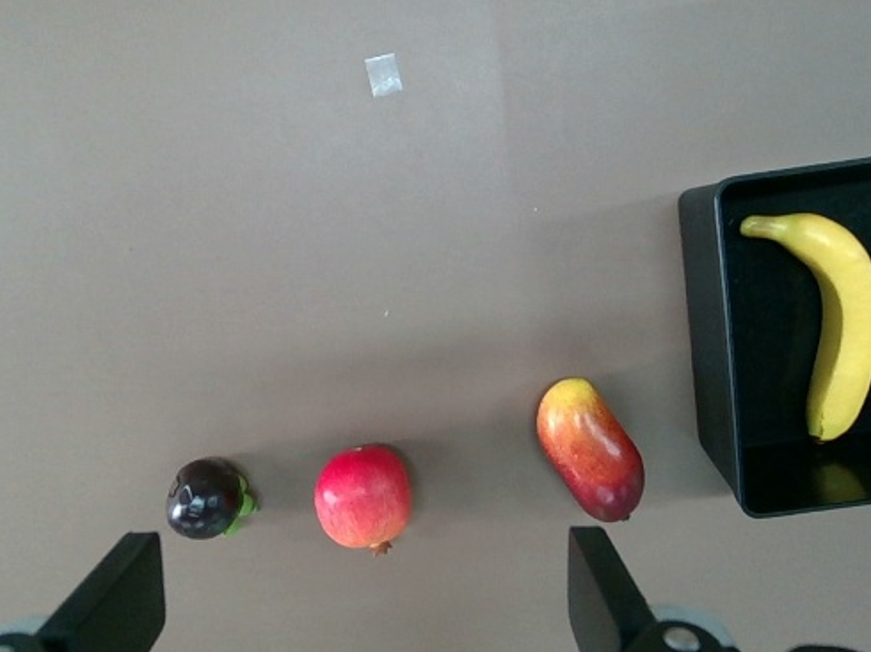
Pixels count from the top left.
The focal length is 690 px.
**Question:** What distance lies between the tray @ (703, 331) and the tips of the gripper? A rough figure will do.
**Answer:** 43 cm

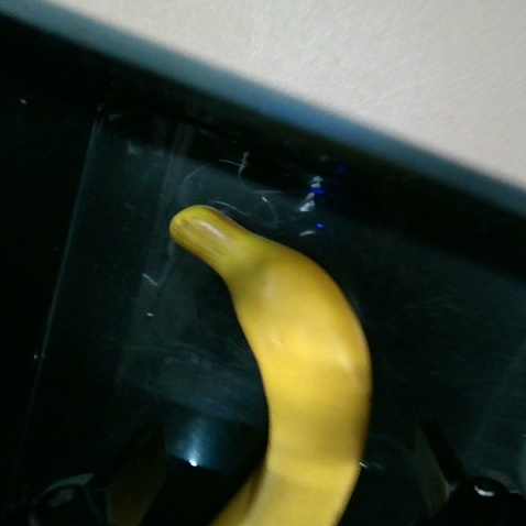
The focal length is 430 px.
**Question:** What distance lies between the banana @ (294, 353) and the tips of the gripper? A rough figure will do.
**Answer:** 5 cm

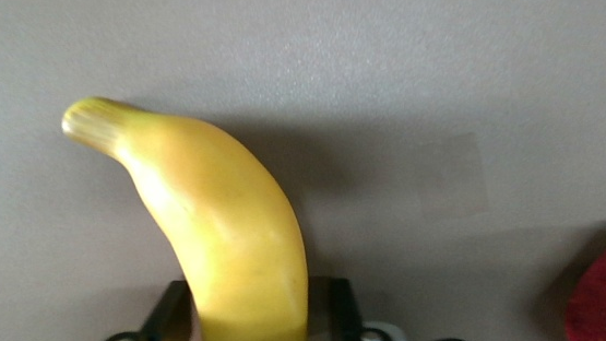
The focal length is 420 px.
**Question:** What distance lies between the banana @ (224, 224) and the tips of the gripper? A rough figure will do.
**Answer:** 5 cm

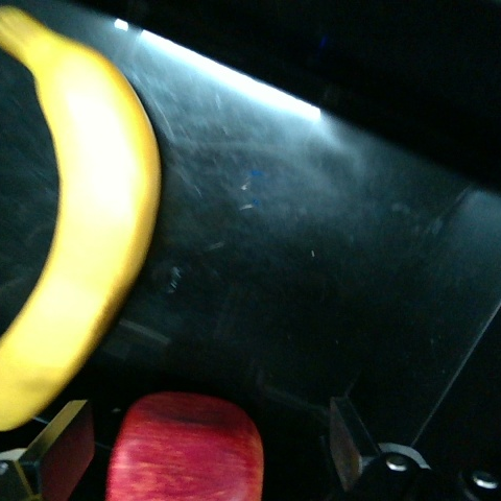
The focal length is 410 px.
**Question:** What distance lies between the red apple @ (186, 447) and the tips of the gripper? A rough figure will do.
**Answer:** 2 cm

